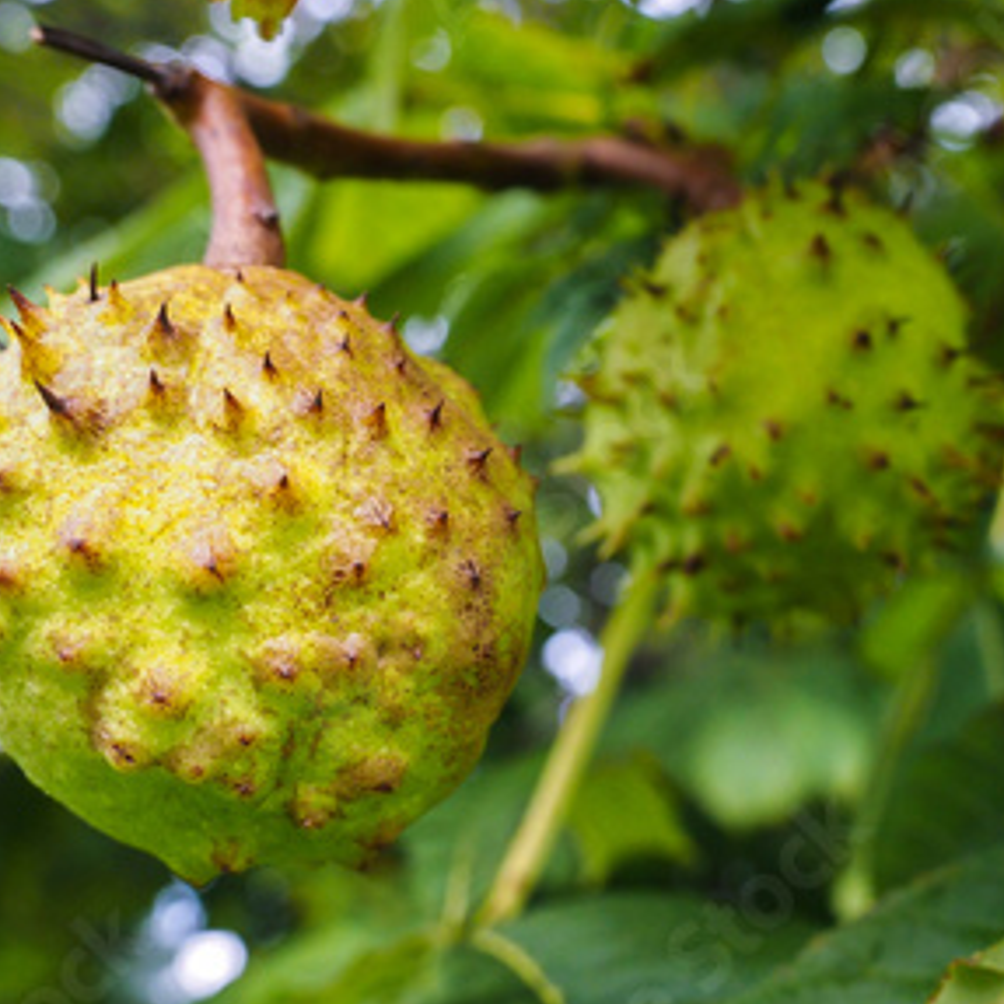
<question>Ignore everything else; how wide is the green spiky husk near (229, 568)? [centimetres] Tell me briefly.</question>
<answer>Maybe 5.0 cm.</answer>
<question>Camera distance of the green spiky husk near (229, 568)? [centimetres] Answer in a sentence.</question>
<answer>I'd estimate 17.7 cm.</answer>
